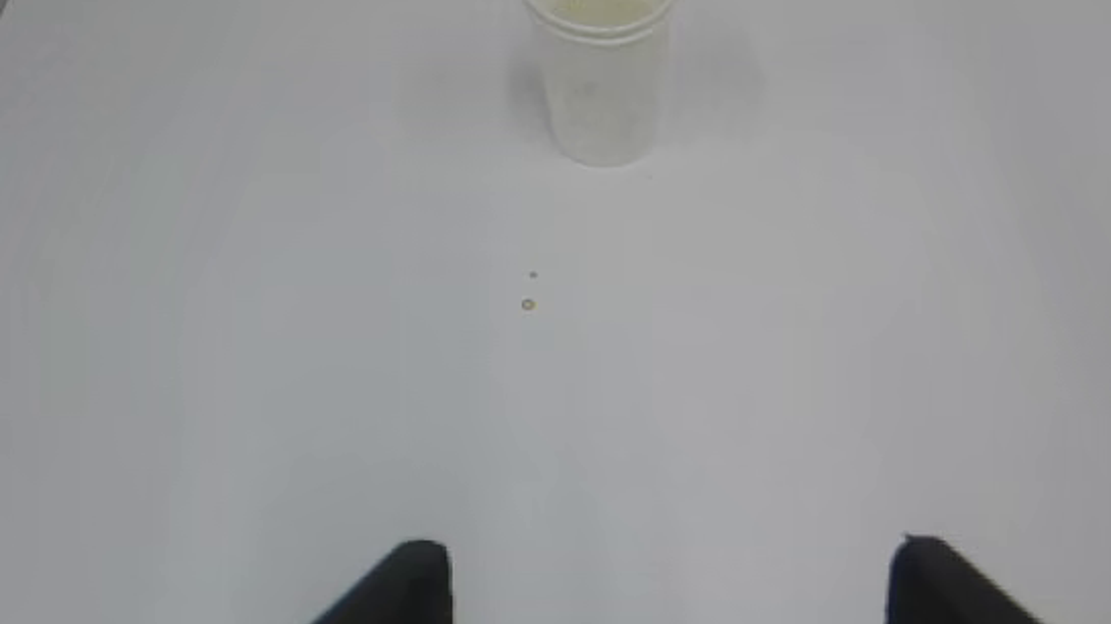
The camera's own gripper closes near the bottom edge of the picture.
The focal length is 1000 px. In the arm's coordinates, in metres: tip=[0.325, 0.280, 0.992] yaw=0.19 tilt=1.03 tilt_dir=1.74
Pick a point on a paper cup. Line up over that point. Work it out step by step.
Paper cup: at (600, 49)
Spot straight below the gripper: below the image
Offset right in the image: about -0.023 m
Offset up in the image: about 0.318 m
Image right, in the arm's axes = (cos(yaw), sin(yaw)) = (cos(0.19), sin(0.19)) = (0.982, 0.189)
Image up, in the arm's axes = (-sin(yaw), cos(yaw)) = (-0.189, 0.982)
Move = offset right * image right + offset up * image up = -0.023 * (0.982, 0.189) + 0.318 * (-0.189, 0.982) = (-0.083, 0.308) m
New position = tip + move = (0.325, 0.280) + (-0.083, 0.308) = (0.242, 0.588) m
Length of the move = sqrt((-0.083)^2 + 0.308^2) = 0.319 m
Lined up to begin with (within 0.02 m)? 0.319 >= 0.02, so no
